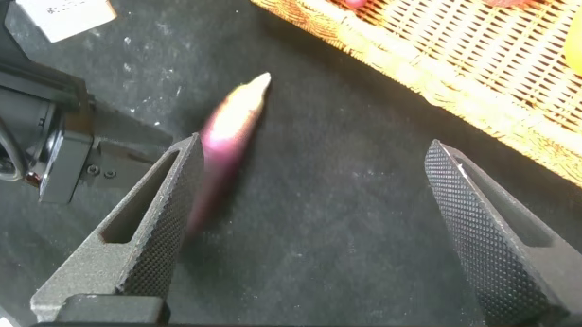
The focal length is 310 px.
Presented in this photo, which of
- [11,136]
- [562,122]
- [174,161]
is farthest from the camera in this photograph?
[562,122]

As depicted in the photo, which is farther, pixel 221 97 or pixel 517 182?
pixel 221 97

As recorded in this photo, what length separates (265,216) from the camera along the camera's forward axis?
28.9cm

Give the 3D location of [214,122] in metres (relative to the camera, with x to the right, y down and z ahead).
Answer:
(-0.074, -0.040, 0.298)

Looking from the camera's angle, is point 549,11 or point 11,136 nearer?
point 11,136

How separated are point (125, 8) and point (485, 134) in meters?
0.378

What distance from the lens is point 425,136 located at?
255mm

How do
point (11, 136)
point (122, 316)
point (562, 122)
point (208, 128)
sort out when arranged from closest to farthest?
point (122, 316) → point (11, 136) → point (562, 122) → point (208, 128)

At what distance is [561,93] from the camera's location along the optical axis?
0.230 meters

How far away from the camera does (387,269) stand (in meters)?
0.260

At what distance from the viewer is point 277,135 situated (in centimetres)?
28.8

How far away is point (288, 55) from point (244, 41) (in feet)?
0.156

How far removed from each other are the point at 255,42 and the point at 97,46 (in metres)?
0.189

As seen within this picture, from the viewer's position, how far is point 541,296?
6.2 cm

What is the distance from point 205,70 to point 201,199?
13.0cm

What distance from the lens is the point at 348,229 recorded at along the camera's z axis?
0.883 ft

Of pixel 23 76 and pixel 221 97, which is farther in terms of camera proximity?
pixel 221 97

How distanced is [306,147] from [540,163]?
0.605 feet

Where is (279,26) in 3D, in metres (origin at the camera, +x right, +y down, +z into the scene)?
(-0.011, -0.129, 0.290)

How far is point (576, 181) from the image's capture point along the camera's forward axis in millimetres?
224

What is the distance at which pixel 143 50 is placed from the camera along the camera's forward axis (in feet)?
1.072

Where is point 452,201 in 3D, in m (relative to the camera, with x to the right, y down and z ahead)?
(0.052, 0.012, 0.099)

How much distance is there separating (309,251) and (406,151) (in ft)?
0.400
